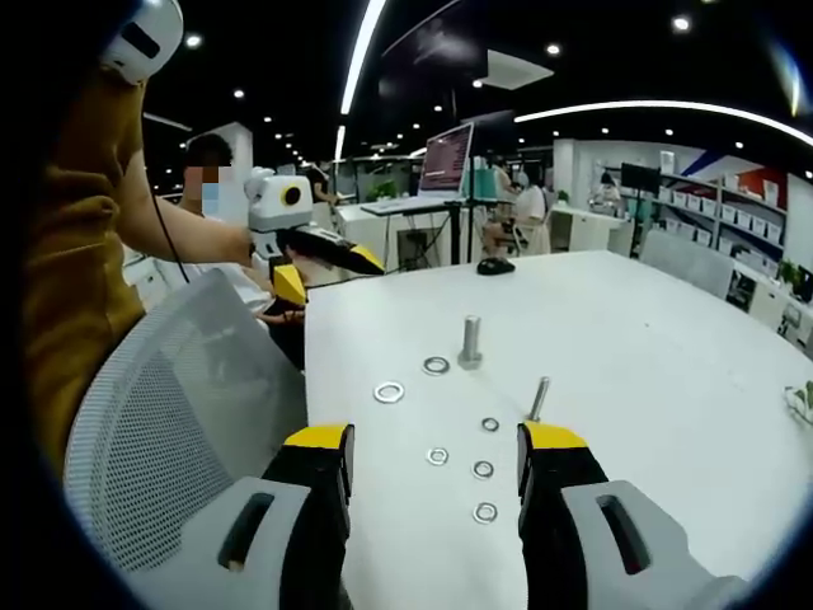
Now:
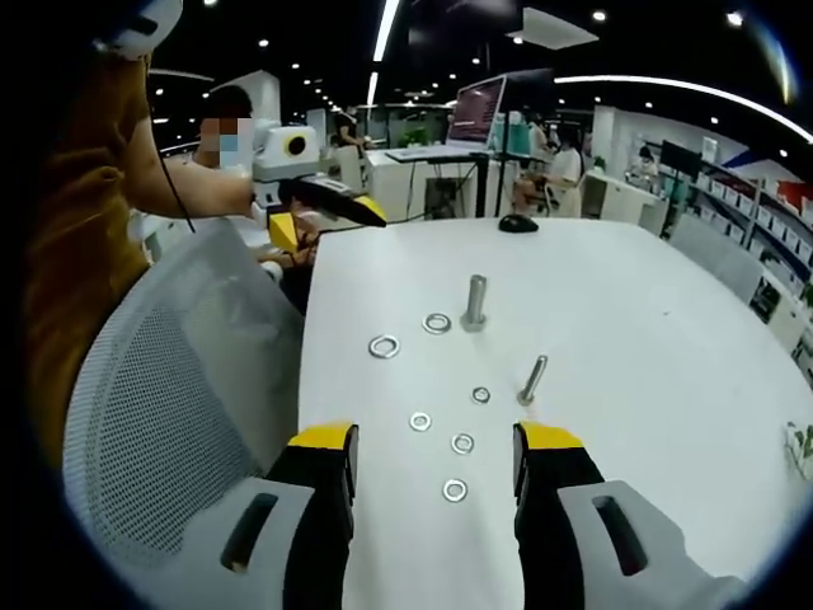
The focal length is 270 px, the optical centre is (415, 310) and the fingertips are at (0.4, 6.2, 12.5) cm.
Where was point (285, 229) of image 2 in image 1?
[290, 280]
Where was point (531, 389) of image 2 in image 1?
[536, 411]
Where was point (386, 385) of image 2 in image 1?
[396, 427]
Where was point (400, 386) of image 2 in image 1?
[410, 427]
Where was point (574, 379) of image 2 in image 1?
[574, 398]
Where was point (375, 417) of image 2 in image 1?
[391, 457]
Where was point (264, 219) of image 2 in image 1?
[267, 269]
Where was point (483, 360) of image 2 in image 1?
[486, 393]
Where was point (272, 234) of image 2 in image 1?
[276, 285]
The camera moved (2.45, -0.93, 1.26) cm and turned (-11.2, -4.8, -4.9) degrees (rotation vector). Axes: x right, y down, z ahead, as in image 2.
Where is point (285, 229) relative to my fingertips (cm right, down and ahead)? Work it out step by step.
In image 1: (290, 280)
Lens distortion: too large to triangulate
Estimated depth ≈ 22.8 cm
Right of the camera ≈ -12.5 cm
Down from the camera ≈ -7.7 cm
Offset = (right, down, depth) - fingertips = (-12.5, -7.7, 22.8) - (0.4, 6.2, 12.5) = (-12.9, -13.9, 10.3) cm
Between the fingers? no
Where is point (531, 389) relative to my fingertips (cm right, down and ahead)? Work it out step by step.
In image 1: (536, 411)
Lens distortion: too large to triangulate
Estimated depth ≈ 22.1 cm
Right of the camera ≈ 10.5 cm
Down from the camera ≈ 7.2 cm
Offset = (right, down, depth) - fingertips = (10.5, 7.2, 22.1) - (0.4, 6.2, 12.5) = (10.1, 1.0, 9.6) cm
Between the fingers? no
